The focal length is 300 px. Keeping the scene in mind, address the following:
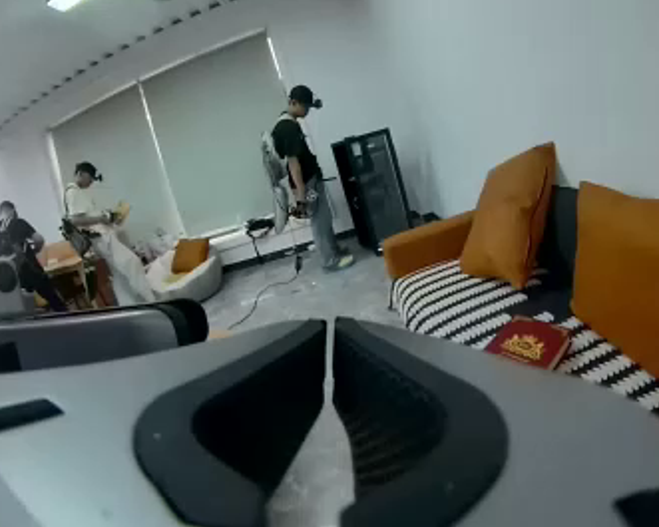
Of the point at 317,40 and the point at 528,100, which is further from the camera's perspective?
the point at 317,40

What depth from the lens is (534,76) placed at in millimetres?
795

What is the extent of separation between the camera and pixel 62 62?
2.249 m

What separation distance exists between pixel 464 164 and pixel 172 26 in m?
3.396

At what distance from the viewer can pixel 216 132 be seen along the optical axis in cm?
304.2

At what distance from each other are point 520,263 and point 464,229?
1.453ft

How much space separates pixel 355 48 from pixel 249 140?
1517 mm

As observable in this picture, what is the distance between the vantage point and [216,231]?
137.83 inches

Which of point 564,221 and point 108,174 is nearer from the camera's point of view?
point 564,221

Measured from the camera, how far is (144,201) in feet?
11.082

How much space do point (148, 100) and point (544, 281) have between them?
4012mm

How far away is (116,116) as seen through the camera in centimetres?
297.0

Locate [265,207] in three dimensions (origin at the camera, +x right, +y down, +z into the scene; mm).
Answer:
(-728, -613, 3368)

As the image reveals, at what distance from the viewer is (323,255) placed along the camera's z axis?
2.718m

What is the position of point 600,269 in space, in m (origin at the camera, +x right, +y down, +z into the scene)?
(0.655, 0.055, 0.607)

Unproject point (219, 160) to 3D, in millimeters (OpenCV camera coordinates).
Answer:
(-1252, -1120, 3162)

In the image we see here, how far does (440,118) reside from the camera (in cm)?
174.5

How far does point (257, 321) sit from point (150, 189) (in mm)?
2310

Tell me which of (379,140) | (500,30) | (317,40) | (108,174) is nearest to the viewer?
(500,30)

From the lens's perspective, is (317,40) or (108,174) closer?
(317,40)

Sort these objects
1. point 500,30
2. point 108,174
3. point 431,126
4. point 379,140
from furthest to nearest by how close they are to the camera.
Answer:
point 108,174 > point 379,140 > point 431,126 > point 500,30

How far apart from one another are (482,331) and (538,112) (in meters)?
0.793

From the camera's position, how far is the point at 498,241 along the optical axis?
0.949 meters
